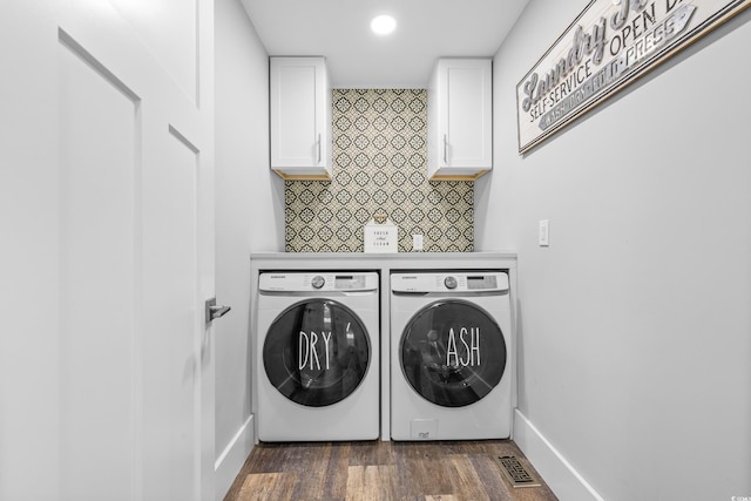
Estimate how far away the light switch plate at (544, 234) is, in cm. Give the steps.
Endpoints: (544, 219), (543, 247)
Physical span ≈ 12.8 cm
Apparent span = √((544 - 543)² + (247 - 219)²) = 28 px
Focal length ≈ 360 px
Distance = focal length × physical span / apparent span = 360 × 12.8 / 28 = 164.6 cm
